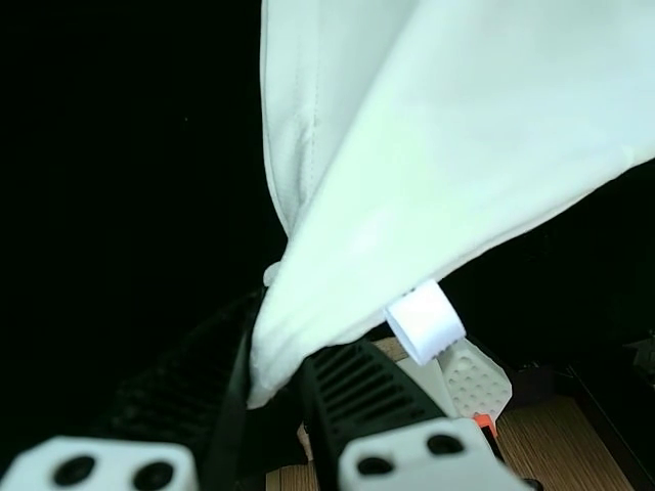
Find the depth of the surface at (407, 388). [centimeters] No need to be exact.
The surface at (407, 388) sits about 9 cm away.

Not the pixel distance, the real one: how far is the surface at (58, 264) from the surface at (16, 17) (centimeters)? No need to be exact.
Estimated: 11 cm.

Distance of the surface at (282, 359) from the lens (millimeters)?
111 mm.

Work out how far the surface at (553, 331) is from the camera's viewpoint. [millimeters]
The depth is 274 mm.

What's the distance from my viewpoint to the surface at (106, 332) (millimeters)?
Its depth is about 256 mm.

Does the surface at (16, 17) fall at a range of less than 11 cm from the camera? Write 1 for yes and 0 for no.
0

